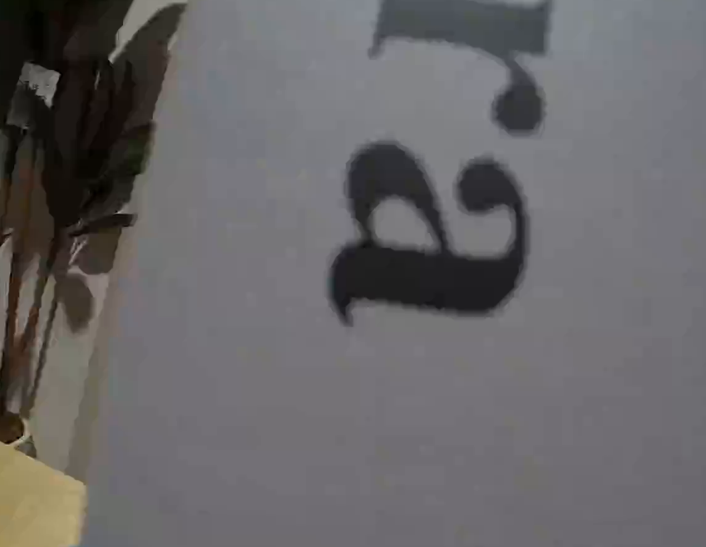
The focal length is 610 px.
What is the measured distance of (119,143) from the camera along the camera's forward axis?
4.253 ft

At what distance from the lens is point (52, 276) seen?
1414mm

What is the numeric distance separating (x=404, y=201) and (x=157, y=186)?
22 millimetres

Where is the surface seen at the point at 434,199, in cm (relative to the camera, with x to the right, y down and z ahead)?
(0.7, -0.6, 5.2)

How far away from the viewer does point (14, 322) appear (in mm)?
1336

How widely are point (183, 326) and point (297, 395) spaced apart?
12 millimetres

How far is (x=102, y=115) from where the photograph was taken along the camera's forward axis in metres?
1.284

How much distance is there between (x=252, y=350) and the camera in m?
0.052

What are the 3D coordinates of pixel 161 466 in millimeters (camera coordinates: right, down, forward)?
(-17, 17, 52)

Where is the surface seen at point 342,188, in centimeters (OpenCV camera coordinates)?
(-0.1, -0.7, 5.3)

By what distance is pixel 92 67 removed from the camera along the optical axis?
1.300 metres

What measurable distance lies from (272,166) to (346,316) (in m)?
0.015

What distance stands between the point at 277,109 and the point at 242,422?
0.090 ft

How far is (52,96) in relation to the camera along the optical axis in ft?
4.002

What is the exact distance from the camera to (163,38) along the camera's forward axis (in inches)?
51.01

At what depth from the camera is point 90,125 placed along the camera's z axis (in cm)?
128.8
